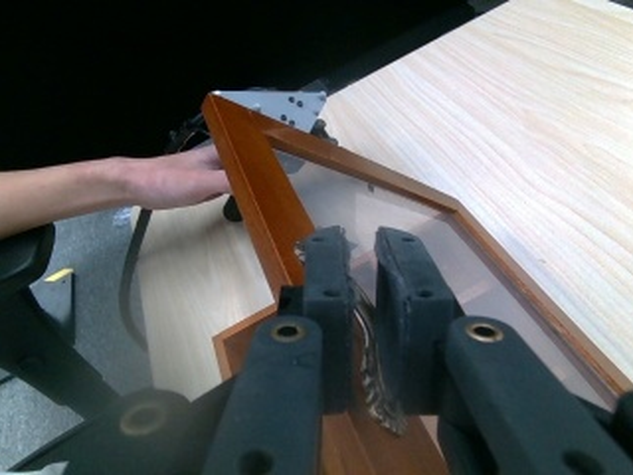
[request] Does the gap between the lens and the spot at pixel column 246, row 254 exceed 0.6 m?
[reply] Nope.
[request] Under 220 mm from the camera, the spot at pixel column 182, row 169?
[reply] Nope.
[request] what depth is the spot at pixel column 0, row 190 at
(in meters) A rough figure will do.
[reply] Its depth is about 0.37 m.
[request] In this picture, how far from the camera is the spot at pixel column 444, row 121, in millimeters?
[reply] Depth: 447 mm.
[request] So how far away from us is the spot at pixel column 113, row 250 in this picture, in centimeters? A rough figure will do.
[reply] Roughly 156 cm from the viewpoint.
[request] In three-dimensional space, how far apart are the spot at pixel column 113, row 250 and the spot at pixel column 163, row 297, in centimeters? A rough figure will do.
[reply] About 128 cm apart.
